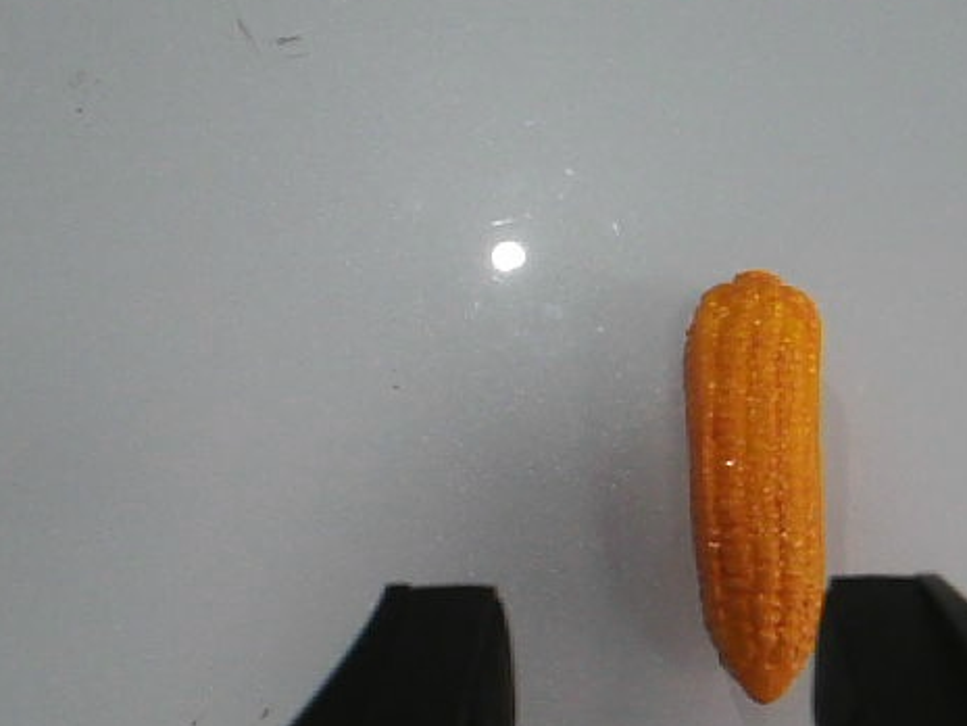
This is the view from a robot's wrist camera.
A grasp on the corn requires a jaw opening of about 39 mm.
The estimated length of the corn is 137 mm.
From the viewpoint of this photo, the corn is 329 mm away.
